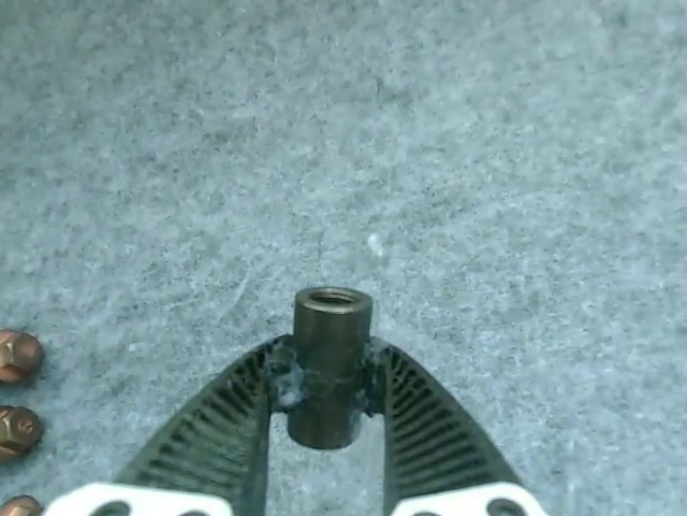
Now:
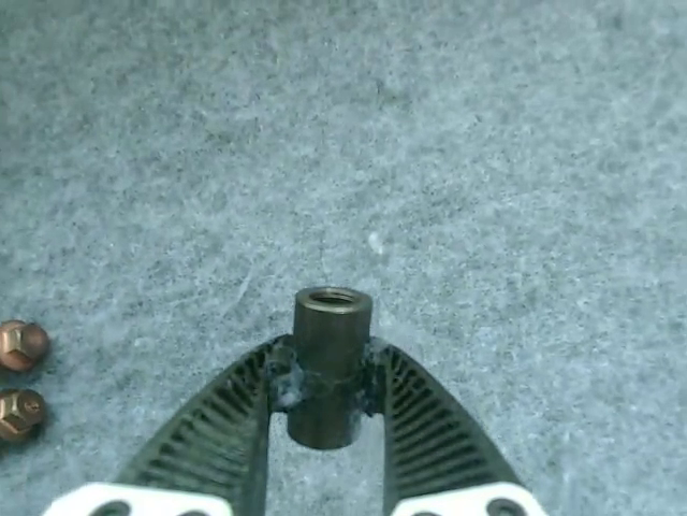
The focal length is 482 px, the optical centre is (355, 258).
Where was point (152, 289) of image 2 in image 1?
[147, 292]
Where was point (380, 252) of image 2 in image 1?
[380, 254]
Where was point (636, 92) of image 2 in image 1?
[641, 91]
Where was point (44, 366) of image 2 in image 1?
[37, 371]
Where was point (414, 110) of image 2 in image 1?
[415, 108]
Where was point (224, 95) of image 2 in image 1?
[221, 93]
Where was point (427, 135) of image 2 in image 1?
[428, 135]
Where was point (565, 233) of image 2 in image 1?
[568, 235]
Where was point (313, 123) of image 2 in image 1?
[312, 122]
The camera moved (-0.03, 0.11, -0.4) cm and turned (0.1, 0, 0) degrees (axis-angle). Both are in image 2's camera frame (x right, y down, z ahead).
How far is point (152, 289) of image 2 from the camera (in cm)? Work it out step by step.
Match in image 1: (147, 292)
Lens distortion: small
Corrected for the turn = (147, 292) rotated by (-0.1, 0, 0) degrees = (147, 293)
Parallax in x = 147 − 152 = -5 px, too small to triangulate
Estimated depth ≈ 19.4 cm
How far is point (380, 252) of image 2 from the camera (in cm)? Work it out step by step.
Match in image 1: (380, 254)
Lens distortion: small
Corrected for the turn = (380, 254) rotated by (-0.1, 0, 0) degrees = (380, 255)
Parallax in y = 255 − 252 = 3 px, too small to triangulate
Estimated depth ≈ 18.5 cm
